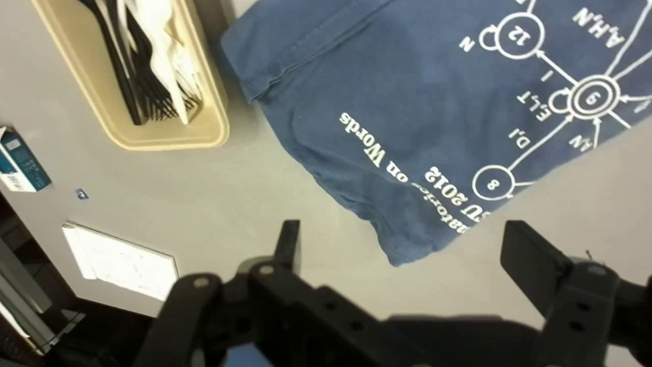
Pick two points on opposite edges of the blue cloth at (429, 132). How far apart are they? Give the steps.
Physical span ≈ 24.8 cm
Opposite edges: (275, 132), (619, 132)
Span in the image = 619 - 275 = 344 px
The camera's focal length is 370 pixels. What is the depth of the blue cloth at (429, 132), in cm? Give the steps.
Distance = focal length × physical span / span in the image = 370 × 24.8 / 344 = 26.7 cm
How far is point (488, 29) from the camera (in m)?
0.243
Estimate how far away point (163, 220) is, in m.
0.548
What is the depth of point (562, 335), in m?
0.080
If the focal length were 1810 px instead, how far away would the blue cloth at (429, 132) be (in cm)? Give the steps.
Distance = focal length × physical span / span in the image = 1810 × 24.8 / 344 = 130.5 cm
